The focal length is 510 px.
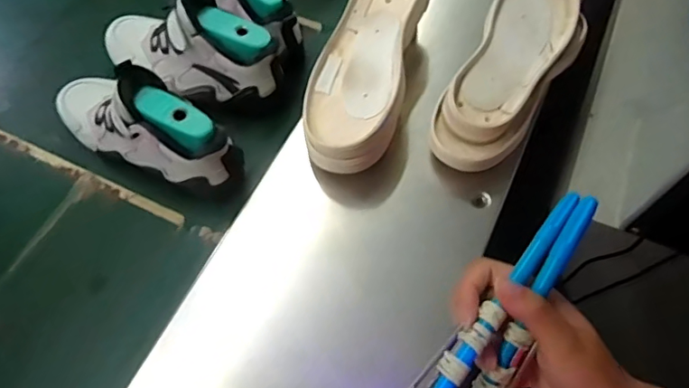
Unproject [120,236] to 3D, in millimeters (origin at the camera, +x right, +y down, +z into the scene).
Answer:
(-229, 43, 528)

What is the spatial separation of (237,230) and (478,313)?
0.291 m

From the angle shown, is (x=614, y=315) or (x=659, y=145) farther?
(x=614, y=315)

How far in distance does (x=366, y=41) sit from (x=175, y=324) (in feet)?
1.113

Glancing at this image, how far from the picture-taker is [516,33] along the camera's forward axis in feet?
1.751

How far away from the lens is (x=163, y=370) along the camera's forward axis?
45.0 cm

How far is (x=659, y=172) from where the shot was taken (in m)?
0.562

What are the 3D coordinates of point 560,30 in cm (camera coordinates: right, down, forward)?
(23.3, -17.6, 53.9)

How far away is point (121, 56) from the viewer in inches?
23.14

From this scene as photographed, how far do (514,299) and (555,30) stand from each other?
0.377 m

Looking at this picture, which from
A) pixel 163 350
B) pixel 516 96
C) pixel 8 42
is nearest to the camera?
pixel 163 350

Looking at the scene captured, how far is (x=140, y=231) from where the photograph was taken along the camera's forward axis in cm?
53.0

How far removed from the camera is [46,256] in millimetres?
523

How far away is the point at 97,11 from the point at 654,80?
2.347 ft

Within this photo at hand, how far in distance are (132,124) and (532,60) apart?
40.2 centimetres

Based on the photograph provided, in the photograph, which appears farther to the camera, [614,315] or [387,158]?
[614,315]

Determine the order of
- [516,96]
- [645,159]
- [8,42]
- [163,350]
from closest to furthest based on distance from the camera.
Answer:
[163,350], [516,96], [645,159], [8,42]

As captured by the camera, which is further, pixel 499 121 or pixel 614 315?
pixel 614 315

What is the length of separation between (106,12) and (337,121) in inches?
15.77

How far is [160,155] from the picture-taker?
1.613 feet

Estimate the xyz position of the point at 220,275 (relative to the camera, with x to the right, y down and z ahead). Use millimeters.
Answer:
(-118, 78, 491)

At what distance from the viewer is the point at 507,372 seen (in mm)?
297

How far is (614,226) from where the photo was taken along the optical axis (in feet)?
1.784
